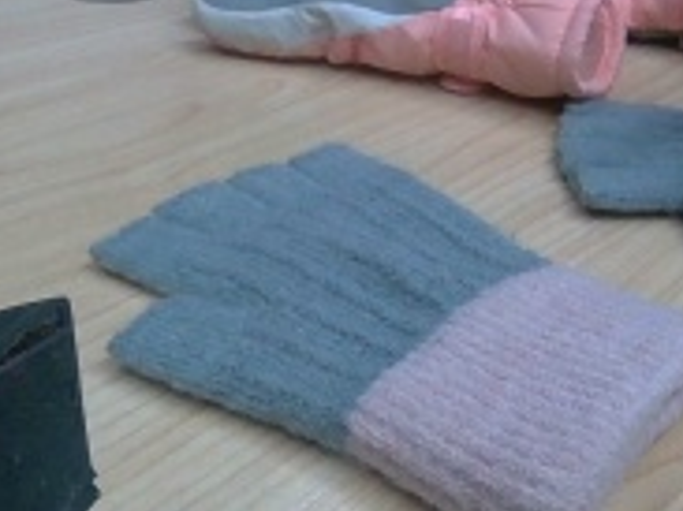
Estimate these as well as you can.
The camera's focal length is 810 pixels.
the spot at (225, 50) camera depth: 39.2 cm
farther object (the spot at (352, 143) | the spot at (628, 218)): the spot at (352, 143)
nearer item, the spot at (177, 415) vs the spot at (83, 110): the spot at (177, 415)
